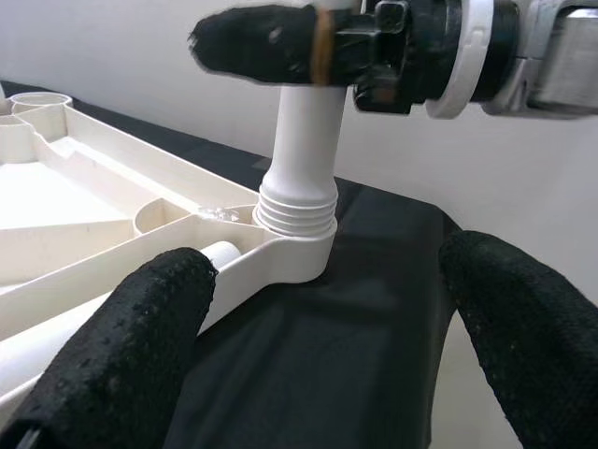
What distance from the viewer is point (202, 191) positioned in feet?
1.074

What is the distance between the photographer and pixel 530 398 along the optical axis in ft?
0.229

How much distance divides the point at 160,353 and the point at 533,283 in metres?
0.069

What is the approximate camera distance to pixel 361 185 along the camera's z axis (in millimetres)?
485

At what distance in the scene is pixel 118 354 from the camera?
5.9 centimetres

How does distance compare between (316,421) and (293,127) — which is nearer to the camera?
(316,421)

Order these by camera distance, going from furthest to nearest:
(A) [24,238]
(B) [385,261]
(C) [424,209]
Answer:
(C) [424,209], (B) [385,261], (A) [24,238]

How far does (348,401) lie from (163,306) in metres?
0.157

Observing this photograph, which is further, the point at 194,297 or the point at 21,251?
the point at 21,251

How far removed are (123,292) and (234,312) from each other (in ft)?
0.588

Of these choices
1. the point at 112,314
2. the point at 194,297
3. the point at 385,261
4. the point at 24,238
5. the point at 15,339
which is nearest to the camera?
the point at 112,314

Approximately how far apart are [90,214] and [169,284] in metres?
0.303

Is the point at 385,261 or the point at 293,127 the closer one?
the point at 293,127

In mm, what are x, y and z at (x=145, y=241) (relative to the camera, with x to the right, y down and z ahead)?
(-93, 10, 227)

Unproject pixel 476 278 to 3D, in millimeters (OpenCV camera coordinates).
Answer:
(40, 12, 86)

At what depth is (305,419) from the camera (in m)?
0.185

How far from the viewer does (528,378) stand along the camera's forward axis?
0.070m

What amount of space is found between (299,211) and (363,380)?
0.115m

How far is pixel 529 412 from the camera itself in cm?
6.9

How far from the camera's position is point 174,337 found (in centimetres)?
7.6

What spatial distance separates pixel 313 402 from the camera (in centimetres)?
19.4

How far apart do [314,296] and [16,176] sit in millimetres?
309

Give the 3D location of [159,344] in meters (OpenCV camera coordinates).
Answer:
(-0.026, 0.022, 0.069)
